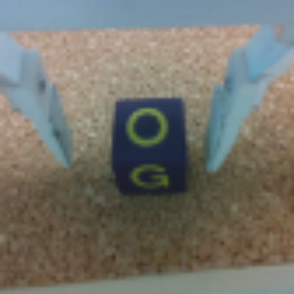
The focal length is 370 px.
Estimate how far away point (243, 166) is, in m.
0.19
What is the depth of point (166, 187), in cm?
17.6
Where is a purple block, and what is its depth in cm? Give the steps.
Pixel: (155, 148)
Opposite edges: (148, 99), (148, 190)
Span in pixels = 190 - 99 = 91 px
Real span: about 4.3 cm
Depth = focal length * real span / span in pixels = 370 * 4.3 / 91 = 17.5 cm
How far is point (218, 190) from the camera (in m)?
0.19
